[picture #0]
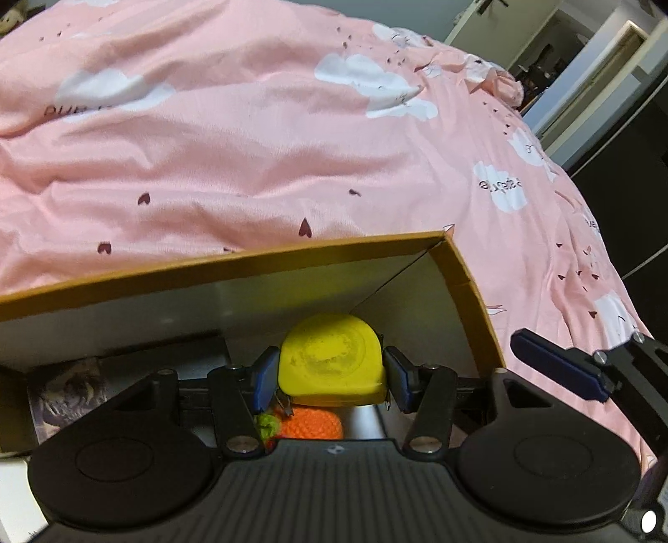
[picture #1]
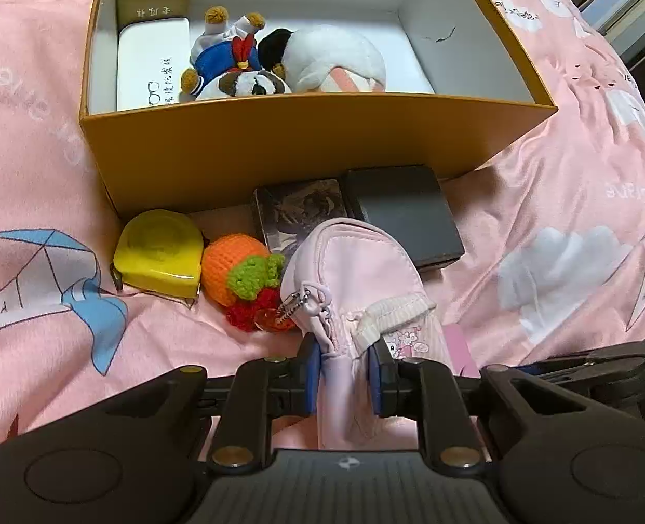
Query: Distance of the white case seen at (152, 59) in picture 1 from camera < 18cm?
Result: no
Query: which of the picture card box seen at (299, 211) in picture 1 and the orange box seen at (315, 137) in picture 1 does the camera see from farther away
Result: the picture card box
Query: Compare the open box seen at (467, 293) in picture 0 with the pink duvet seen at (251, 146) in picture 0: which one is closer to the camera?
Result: the open box
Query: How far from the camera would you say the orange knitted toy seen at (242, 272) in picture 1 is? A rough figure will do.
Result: approx. 20cm
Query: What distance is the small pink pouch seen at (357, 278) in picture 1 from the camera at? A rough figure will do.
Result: approx. 16cm
